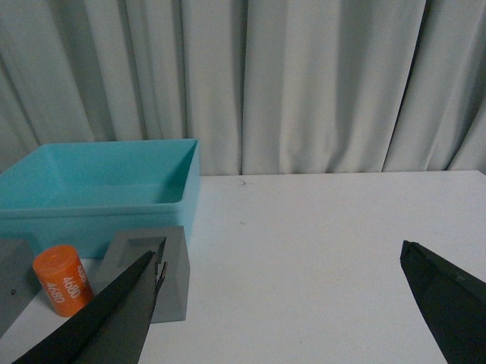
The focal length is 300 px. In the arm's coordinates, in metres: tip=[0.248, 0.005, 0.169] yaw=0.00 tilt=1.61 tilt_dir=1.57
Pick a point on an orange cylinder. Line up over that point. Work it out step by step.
Orange cylinder: at (58, 267)
Going straight down, the gripper lands: below the image
Offset right in the image: about -0.226 m
Offset up in the image: about 0.182 m
Image right, in the arm's axes = (cos(yaw), sin(yaw)) = (cos(0.00), sin(0.00)) = (1.000, 0.000)
Image up, in the arm's axes = (-sin(yaw), cos(yaw)) = (0.000, 1.000)
Move = offset right * image right + offset up * image up = -0.226 * (1.000, 0.000) + 0.182 * (0.000, 1.000) = (-0.226, 0.182) m
Target = tip + move = (0.248, 0.005) + (-0.226, 0.182) = (0.022, 0.187) m
Length of the move = sqrt((-0.226)^2 + 0.182^2) = 0.290 m
Lined up before moving (within 0.02 m)? 0.290 >= 0.02, so no
